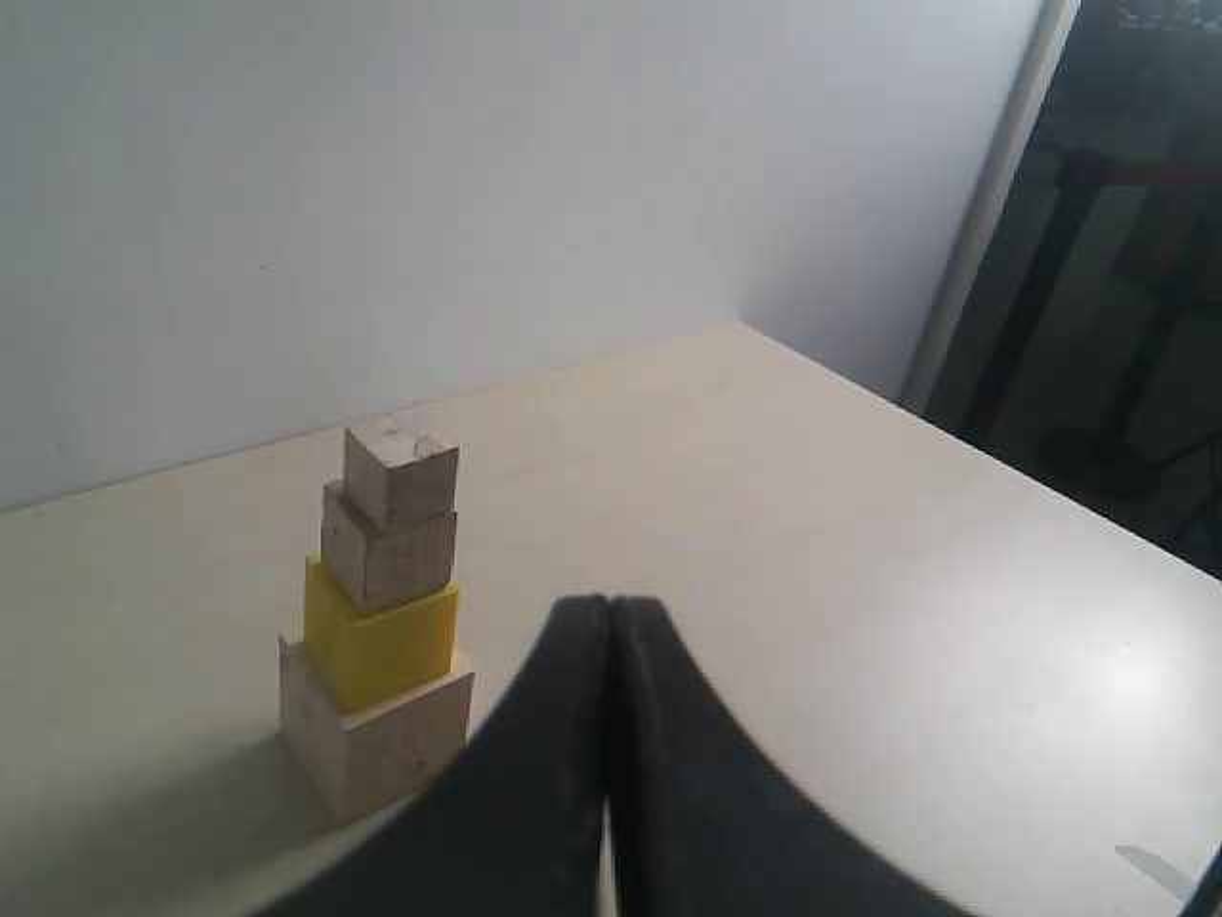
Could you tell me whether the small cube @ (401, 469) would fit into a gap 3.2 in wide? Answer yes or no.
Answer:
Yes.
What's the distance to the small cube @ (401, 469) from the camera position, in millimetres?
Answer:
431 mm.
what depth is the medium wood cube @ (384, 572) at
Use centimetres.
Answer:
Roughly 45.8 cm from the viewpoint.
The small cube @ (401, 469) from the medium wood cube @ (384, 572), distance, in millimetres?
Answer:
Best guess: 60 mm.
